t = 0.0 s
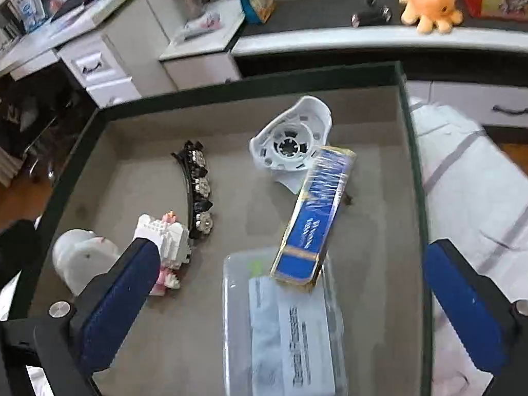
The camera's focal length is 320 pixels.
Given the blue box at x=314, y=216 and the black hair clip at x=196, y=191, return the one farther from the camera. The black hair clip.
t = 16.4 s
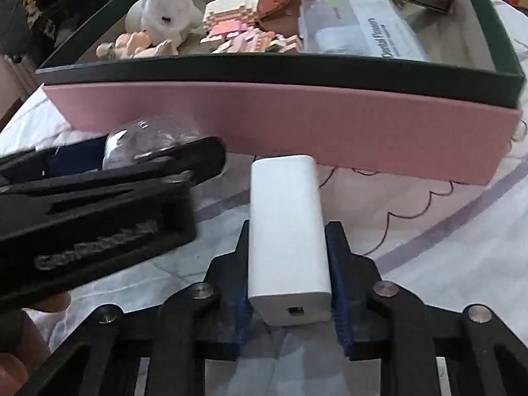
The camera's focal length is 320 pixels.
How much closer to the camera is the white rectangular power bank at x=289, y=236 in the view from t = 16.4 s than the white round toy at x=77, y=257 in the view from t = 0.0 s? 3 inches.
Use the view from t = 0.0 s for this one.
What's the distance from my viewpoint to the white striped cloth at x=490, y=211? Approx. 7 inches.
